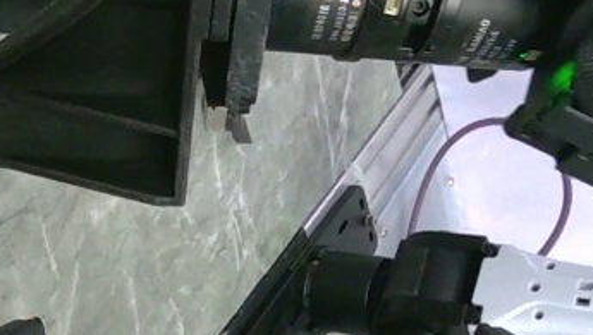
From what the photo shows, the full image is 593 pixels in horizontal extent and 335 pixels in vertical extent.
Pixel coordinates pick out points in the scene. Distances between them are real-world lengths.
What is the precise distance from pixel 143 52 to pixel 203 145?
0.906 ft

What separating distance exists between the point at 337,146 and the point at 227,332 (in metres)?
0.19

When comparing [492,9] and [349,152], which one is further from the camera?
[349,152]

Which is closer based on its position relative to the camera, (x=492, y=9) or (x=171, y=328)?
(x=492, y=9)

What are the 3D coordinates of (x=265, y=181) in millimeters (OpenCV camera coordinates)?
(-22, 11, 533)

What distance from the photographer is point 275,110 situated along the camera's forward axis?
54.2 centimetres

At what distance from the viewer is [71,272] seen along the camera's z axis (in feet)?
1.27

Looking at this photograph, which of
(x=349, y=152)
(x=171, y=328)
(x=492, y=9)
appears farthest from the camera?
(x=349, y=152)

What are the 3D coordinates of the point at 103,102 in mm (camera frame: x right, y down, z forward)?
(-53, -18, 208)

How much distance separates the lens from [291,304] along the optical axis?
21.55 inches

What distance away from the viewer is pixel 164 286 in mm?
447

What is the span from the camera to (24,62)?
0.660 ft

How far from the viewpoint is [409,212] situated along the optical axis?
0.73m

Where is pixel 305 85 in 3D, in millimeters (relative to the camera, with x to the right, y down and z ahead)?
(6, -61, 573)

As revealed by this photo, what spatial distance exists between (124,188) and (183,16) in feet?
0.17

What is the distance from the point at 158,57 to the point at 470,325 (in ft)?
1.11

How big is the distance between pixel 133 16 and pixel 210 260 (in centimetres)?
30.5

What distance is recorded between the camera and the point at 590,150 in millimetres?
254

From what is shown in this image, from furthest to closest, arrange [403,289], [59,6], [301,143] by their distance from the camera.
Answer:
1. [301,143]
2. [403,289]
3. [59,6]

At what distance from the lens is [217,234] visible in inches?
19.26

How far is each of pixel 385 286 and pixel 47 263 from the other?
0.24 meters

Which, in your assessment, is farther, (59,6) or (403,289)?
(403,289)

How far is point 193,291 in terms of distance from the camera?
0.47 m
